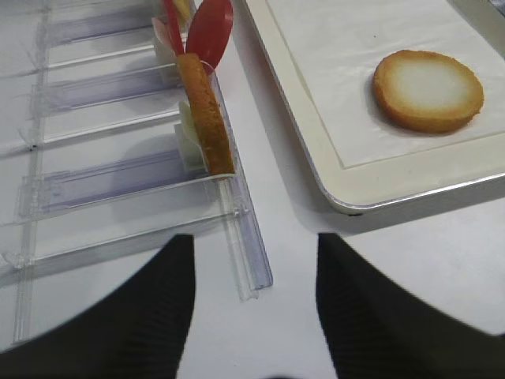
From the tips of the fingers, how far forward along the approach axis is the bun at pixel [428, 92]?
~25.2 cm
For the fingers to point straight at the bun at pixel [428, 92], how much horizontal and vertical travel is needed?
right 16.1 cm, then up 0.8 cm
